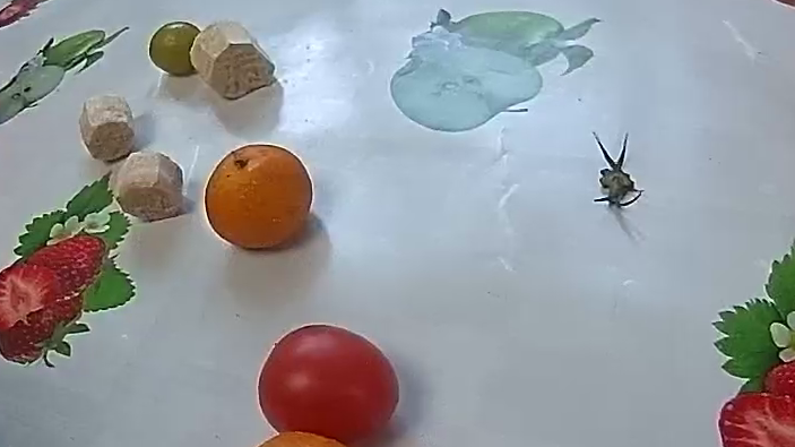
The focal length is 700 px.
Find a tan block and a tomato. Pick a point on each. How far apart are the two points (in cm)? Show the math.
Tan block: at (149, 187), depth ≈ 24.2 cm
Tomato: at (327, 383), depth ≈ 16.4 cm
Offset in the image plane ≈ 8.8 cm
Depth offset = 24.2 - 16.4 = 7.8 cm
Straight-line distance = √(offset in the image plane² + depth offset²) = √(8.8² + 7.8²) = 11.8 cm
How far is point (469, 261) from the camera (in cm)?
20.6
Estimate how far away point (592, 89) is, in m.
0.242
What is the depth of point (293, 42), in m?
0.316
